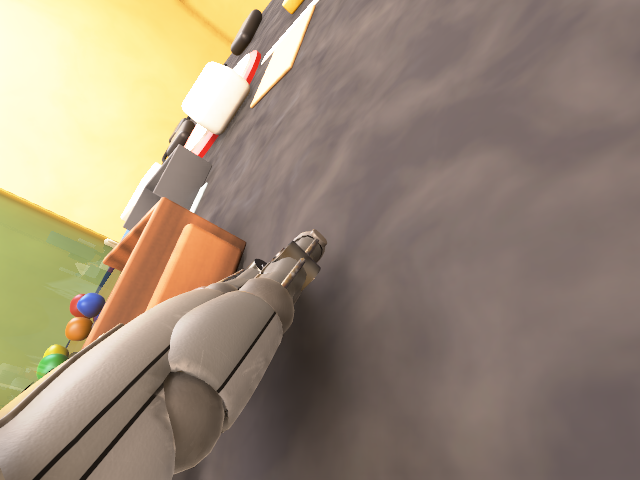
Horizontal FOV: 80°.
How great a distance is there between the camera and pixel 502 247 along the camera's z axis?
4.42 inches

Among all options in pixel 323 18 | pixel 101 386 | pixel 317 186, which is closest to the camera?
pixel 101 386

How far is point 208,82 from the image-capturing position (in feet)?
1.786

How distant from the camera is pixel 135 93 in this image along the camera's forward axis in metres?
1.966

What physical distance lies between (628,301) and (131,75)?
232.7 cm

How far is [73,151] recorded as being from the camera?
1.701m

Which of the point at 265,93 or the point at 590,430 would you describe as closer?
the point at 590,430

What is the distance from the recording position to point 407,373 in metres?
0.117

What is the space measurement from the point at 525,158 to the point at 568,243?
3.5 cm

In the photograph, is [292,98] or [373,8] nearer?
[373,8]

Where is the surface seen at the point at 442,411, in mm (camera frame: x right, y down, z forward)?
(33, 46, 102)

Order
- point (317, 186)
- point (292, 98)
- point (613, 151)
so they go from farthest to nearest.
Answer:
point (292, 98), point (317, 186), point (613, 151)

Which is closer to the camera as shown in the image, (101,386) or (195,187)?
(101,386)

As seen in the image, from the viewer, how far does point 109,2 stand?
2014 millimetres

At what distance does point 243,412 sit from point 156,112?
2145mm

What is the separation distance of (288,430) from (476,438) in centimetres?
7.7

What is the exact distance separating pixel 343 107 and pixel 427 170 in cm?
12.3

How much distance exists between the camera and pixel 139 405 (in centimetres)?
6.5

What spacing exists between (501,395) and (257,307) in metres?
0.063

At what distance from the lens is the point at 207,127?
1.801 ft

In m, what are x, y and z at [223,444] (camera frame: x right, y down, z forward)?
(-0.044, 0.094, 0.176)

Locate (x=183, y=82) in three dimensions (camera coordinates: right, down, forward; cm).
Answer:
(-77.1, -89.0, 217.1)

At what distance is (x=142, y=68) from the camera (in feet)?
6.662
